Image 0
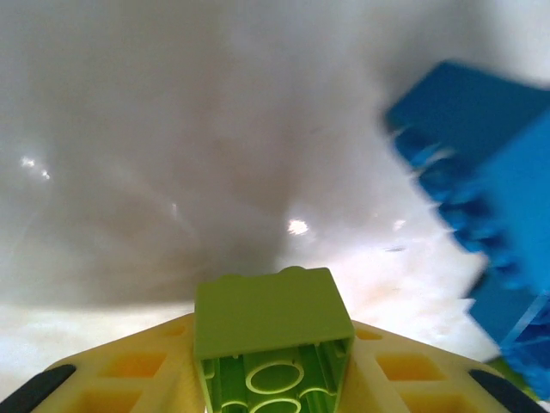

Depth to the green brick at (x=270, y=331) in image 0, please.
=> Depth: 7.1 cm.
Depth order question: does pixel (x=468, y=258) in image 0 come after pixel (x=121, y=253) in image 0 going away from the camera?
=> yep
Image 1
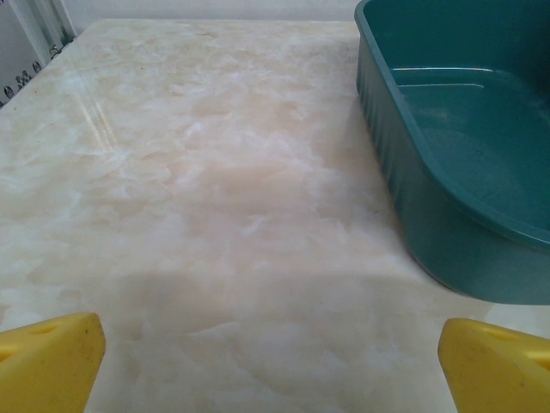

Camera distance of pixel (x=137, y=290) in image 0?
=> The camera is 9.3 cm from pixel (x=137, y=290) in image 0.
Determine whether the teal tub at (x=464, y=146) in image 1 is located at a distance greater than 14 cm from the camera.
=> yep
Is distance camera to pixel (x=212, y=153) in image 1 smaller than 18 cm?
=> nope
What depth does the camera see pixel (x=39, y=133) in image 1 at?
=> Looks like 26.2 cm.
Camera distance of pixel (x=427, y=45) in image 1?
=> Depth: 28.2 cm.
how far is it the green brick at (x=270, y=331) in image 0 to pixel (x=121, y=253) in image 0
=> About 4.3 cm, straight-line.
